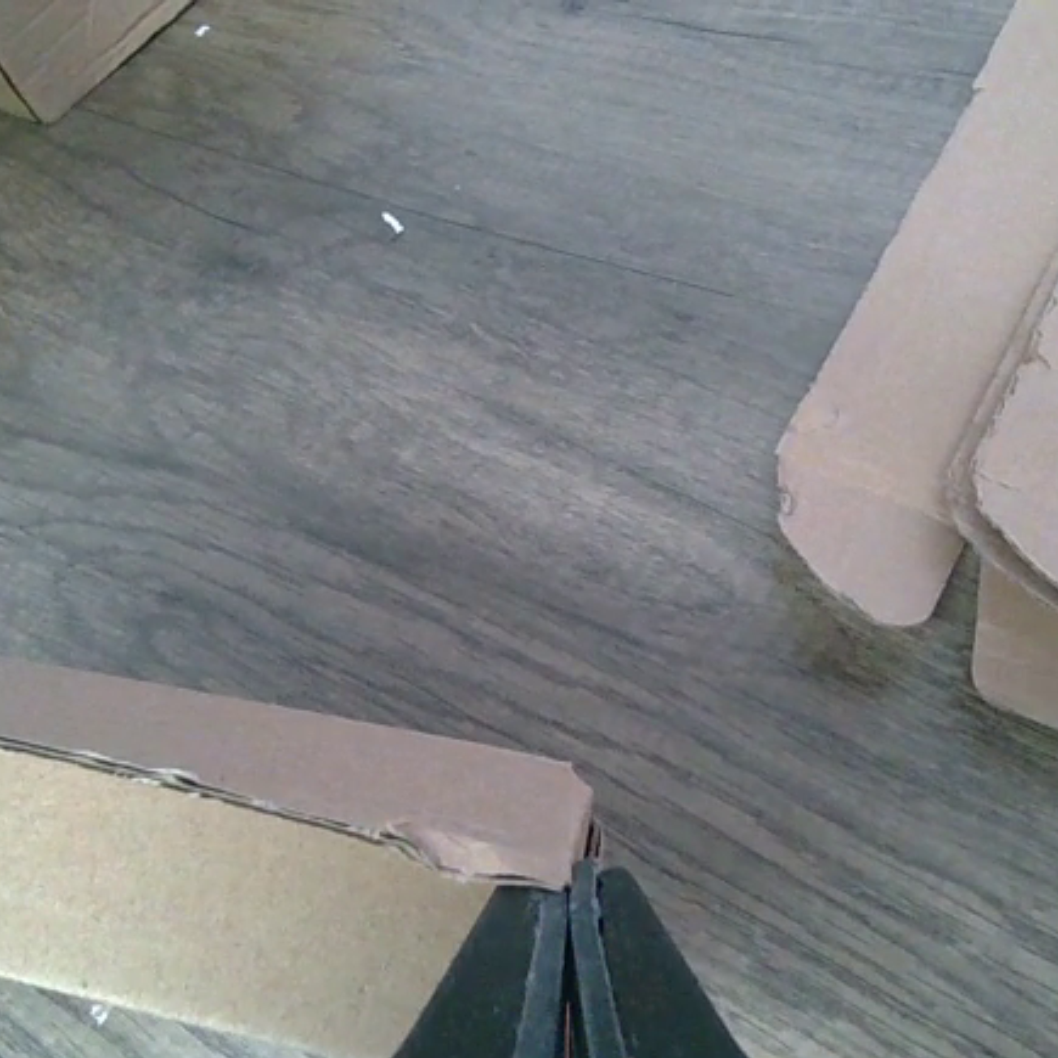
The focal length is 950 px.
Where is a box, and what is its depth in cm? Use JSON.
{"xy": [232, 864], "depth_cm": 10.8}
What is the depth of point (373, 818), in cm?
10.1
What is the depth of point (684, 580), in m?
0.27
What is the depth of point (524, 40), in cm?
40.6
